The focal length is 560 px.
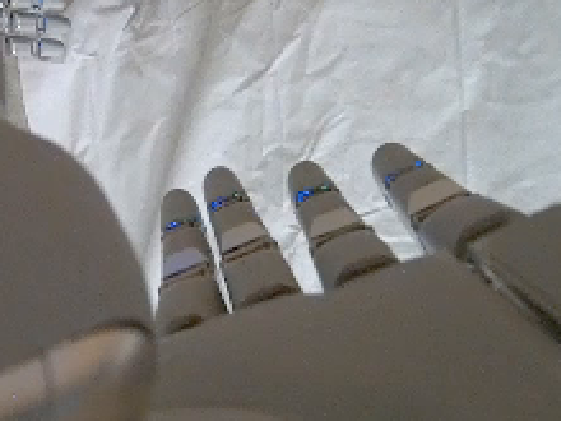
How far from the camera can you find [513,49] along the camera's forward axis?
0.59 m

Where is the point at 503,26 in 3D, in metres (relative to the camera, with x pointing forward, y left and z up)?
(0.594, -0.203, 0.164)

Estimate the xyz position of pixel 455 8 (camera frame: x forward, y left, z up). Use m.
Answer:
(0.613, -0.167, 0.188)

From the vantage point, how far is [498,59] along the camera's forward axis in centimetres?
60.1

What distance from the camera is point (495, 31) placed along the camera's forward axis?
599 mm

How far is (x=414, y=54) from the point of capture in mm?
638

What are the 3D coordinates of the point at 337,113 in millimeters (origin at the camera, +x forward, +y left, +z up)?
(684, -60, 105)

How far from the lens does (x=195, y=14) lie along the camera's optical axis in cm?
78.4

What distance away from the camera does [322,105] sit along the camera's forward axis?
2.270 ft

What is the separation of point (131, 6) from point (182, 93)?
0.17 m

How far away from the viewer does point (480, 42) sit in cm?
60.7

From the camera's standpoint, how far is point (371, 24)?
65.3 centimetres

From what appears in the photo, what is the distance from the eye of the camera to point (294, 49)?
69.5cm
